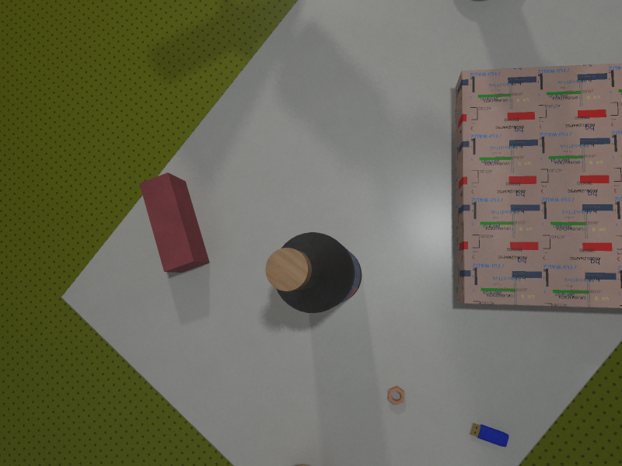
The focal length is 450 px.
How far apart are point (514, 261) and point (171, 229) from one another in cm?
42.6

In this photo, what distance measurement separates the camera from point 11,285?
1422 mm

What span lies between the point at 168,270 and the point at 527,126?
480mm

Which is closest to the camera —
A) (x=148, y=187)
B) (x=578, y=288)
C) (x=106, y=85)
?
(x=578, y=288)

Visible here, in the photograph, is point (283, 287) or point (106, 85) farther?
point (106, 85)

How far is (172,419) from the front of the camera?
4.252 ft

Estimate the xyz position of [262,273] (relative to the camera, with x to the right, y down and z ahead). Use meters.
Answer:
(-0.067, 0.056, 0.623)

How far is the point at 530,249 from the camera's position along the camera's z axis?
0.522 meters

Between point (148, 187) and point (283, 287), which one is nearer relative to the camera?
point (283, 287)

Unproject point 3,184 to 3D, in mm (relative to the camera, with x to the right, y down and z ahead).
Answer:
(-996, -157, 1465)

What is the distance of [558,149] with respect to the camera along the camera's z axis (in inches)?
20.83

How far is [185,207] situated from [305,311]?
0.282m

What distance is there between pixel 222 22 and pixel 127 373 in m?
1.103

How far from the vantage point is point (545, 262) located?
51.9 centimetres

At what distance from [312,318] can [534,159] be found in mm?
337

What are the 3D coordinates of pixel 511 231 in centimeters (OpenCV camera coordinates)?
(23.5, -0.2, 52.8)

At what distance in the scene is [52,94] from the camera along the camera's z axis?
1.471 meters

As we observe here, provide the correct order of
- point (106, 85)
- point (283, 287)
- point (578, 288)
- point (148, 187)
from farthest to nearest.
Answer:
point (106, 85)
point (148, 187)
point (578, 288)
point (283, 287)

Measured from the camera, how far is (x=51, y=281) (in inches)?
55.17

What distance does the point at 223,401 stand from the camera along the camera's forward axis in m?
0.613

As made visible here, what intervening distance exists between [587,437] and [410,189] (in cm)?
95.1

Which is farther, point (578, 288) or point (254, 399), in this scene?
point (254, 399)

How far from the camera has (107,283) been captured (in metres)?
0.658
